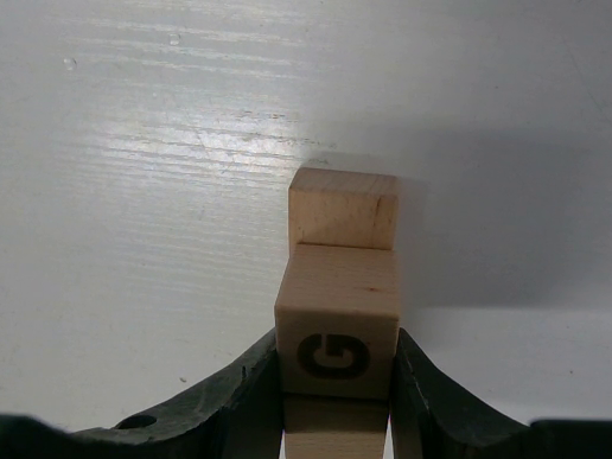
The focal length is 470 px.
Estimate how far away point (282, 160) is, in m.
0.14
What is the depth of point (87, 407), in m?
0.21
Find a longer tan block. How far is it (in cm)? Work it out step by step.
Pixel: (343, 210)
Edges: (288, 211), (397, 211)
Size in pixels = 397 − 288 = 109 px
True size ≈ 3.0 cm
Depth = focal length × true size / size in pixels = 470 × 3.0 / 109 = 12.9 cm
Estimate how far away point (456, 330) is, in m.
0.17
